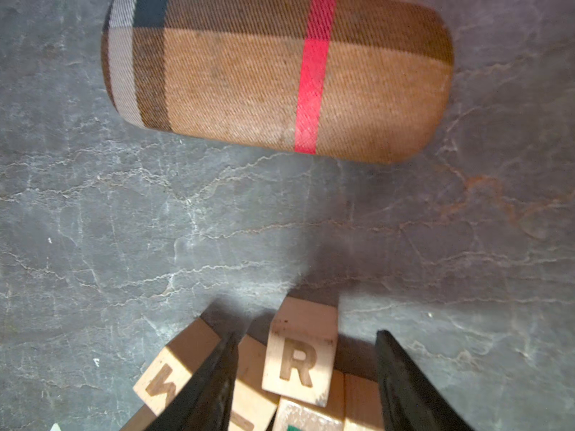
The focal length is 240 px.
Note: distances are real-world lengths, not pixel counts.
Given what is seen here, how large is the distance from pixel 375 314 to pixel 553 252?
0.090 m

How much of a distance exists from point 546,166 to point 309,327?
13.3cm

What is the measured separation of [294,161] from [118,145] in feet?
0.366

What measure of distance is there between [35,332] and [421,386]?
24.1 cm

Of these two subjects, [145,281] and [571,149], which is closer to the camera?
[571,149]

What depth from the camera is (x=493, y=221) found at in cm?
11.3

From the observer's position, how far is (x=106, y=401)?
17.1 centimetres

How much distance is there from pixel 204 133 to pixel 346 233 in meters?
0.085

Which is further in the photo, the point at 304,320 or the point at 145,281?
the point at 145,281

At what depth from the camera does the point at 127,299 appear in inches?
6.39

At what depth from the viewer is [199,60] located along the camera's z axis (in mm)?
102

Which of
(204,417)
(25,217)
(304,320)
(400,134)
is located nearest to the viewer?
(204,417)

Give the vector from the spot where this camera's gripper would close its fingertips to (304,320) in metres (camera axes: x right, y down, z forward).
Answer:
(0.001, -0.002, 0.021)

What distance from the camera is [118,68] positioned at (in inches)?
4.58

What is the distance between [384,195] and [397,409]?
0.277ft

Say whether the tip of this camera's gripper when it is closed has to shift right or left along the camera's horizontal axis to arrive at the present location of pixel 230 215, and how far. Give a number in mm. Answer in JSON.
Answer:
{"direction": "left", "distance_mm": 40}

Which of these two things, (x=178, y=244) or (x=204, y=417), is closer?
(x=204, y=417)

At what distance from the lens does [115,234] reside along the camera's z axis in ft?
0.530

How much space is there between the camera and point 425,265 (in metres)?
0.121

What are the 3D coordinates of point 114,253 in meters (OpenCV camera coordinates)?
(-0.110, 0.022, 0.163)

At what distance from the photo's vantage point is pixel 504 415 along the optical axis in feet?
0.383

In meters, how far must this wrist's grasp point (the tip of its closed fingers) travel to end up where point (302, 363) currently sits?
0.019

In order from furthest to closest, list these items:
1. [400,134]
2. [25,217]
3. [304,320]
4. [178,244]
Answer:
[25,217], [178,244], [304,320], [400,134]

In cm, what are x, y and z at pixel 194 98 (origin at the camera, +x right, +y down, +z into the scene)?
(-4.0, -4.8, 10.8)

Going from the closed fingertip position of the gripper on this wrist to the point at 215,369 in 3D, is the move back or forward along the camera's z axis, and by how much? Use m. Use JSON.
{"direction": "back", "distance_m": 0.019}

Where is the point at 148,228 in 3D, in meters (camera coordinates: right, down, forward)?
(-0.085, 0.007, 0.156)

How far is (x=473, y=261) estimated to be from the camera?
116mm
